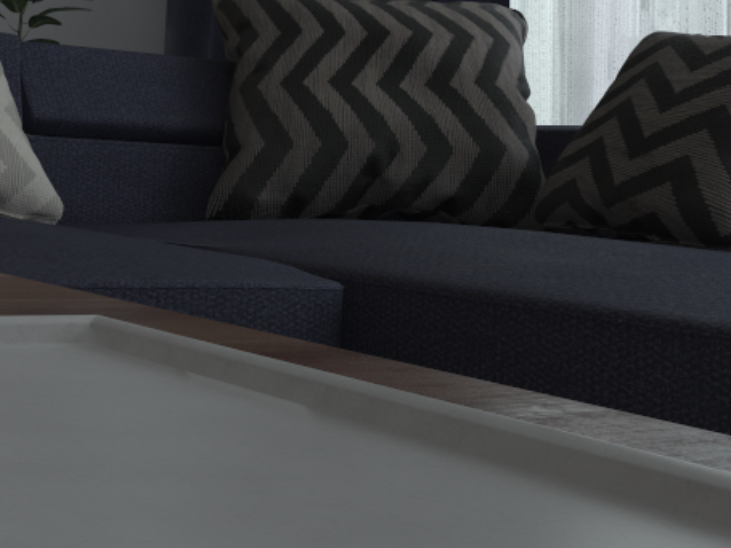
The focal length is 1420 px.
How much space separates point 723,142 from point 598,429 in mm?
1719

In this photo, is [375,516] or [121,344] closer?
[375,516]

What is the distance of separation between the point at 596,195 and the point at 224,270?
0.82 m

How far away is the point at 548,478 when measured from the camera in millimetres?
303

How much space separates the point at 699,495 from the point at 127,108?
2.18 m

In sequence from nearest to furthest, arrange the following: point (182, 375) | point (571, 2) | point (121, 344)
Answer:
1. point (182, 375)
2. point (121, 344)
3. point (571, 2)

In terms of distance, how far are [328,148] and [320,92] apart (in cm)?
11

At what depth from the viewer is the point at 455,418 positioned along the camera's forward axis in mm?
330

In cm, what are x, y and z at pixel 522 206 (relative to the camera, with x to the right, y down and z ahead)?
(26, -11, 241)

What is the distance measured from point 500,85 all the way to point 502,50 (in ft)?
0.31

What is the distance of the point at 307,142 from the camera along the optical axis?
235cm

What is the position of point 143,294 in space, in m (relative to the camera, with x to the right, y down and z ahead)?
(-0.21, 0.02, 1.38)

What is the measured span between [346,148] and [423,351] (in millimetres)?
896

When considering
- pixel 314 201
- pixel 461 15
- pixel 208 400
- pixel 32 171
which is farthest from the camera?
pixel 461 15

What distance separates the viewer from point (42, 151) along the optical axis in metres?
2.25

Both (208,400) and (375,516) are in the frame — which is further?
(208,400)

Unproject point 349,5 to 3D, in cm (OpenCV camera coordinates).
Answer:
(-2, -47, 251)

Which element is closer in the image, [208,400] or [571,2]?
[208,400]

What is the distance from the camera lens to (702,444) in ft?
1.26

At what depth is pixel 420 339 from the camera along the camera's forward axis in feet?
4.94

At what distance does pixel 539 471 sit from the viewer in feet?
1.01

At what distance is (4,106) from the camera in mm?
1983

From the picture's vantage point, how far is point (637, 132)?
2162 millimetres
